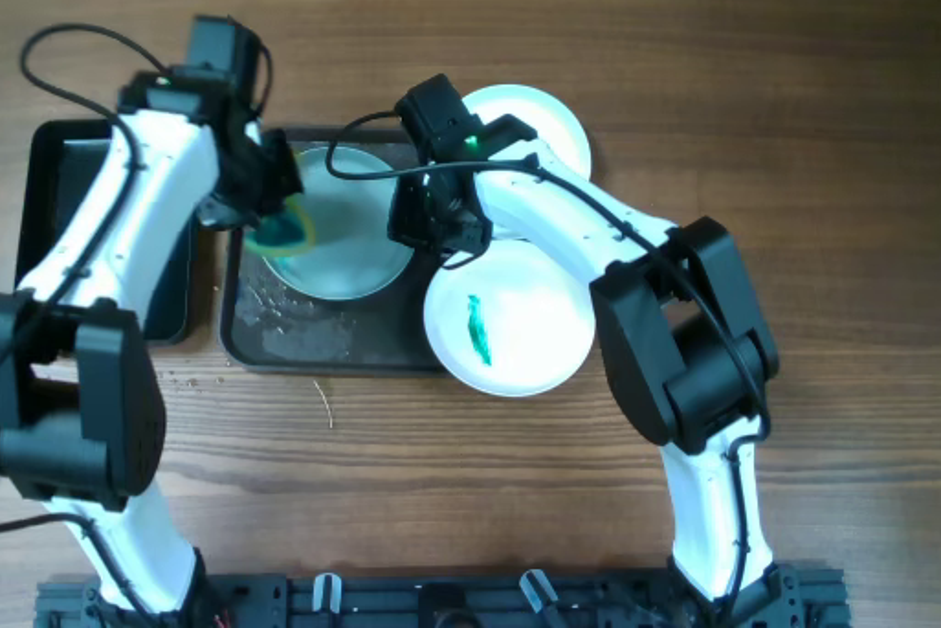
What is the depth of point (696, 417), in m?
0.54
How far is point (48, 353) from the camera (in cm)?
50.5
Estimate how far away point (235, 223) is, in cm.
79.2
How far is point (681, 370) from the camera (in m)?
0.52
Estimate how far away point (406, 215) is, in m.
0.85
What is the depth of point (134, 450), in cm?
48.6
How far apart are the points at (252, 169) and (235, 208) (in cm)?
6.3
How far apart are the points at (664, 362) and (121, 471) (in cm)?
33.1
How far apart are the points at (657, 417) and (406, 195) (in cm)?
40.0
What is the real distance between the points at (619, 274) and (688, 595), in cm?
33.9
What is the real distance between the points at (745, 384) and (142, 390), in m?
0.38
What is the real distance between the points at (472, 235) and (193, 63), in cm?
33.1
